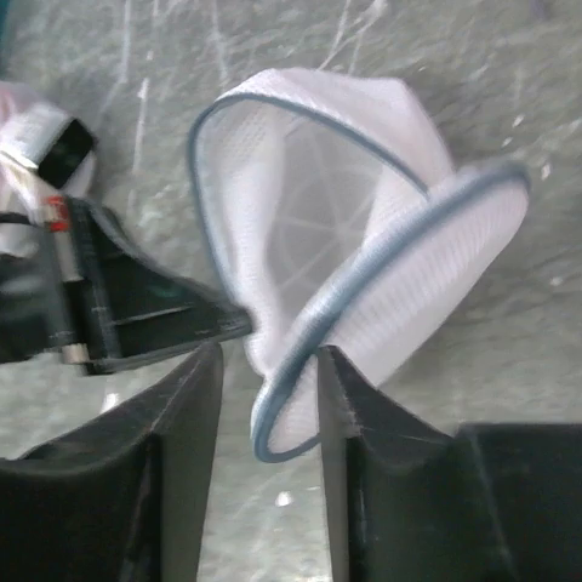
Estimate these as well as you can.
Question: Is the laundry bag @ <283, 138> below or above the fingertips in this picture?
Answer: above

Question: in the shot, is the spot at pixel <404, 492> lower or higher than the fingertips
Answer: lower

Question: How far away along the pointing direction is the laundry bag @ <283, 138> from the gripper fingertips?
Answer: 180 mm

